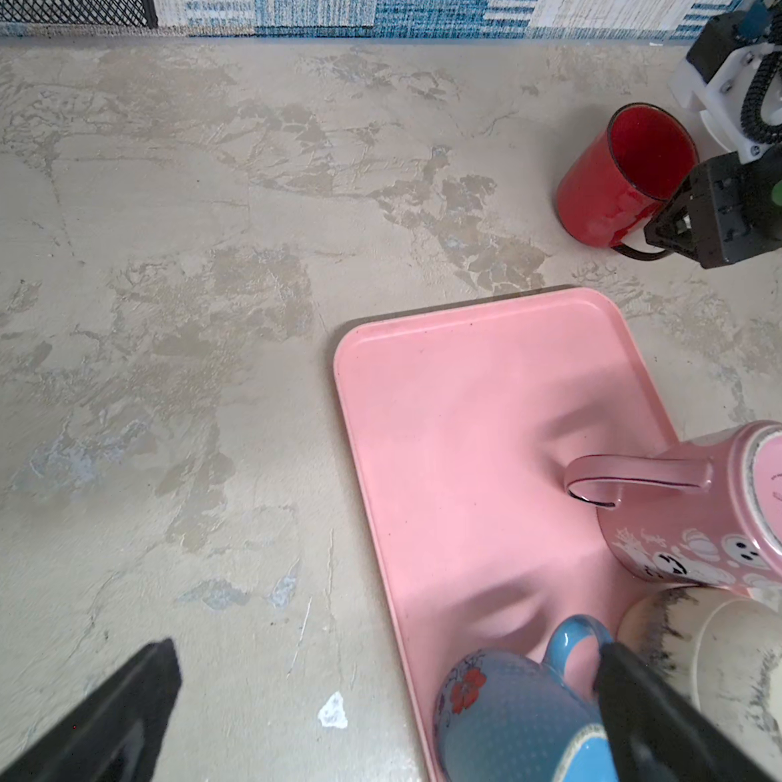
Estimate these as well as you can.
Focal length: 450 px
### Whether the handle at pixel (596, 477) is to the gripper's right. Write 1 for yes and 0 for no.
1

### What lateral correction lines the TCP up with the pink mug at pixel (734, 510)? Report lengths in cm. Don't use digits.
nineteen centimetres to the right

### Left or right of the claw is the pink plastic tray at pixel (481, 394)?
right

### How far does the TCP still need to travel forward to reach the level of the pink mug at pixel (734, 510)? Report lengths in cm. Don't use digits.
twelve centimetres

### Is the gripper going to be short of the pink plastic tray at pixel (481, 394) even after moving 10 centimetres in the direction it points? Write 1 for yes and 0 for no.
1

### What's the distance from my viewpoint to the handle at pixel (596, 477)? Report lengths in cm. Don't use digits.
thirty-one centimetres

